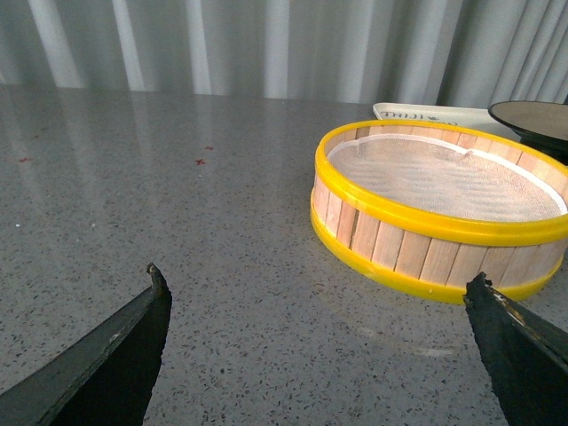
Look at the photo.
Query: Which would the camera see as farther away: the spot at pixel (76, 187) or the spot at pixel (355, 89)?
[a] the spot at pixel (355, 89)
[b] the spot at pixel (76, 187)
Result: a
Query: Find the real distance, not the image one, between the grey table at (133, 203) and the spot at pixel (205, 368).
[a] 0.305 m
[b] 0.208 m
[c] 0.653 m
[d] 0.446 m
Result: b
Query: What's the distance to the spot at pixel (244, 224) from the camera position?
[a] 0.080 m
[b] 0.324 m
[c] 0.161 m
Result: b
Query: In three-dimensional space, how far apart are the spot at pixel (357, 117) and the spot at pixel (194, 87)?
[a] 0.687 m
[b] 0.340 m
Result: b
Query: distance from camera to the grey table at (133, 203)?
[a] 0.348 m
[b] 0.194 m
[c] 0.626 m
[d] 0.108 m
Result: a
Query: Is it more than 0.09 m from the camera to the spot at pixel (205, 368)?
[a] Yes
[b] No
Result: a
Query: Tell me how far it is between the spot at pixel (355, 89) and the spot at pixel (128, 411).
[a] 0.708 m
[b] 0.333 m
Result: a
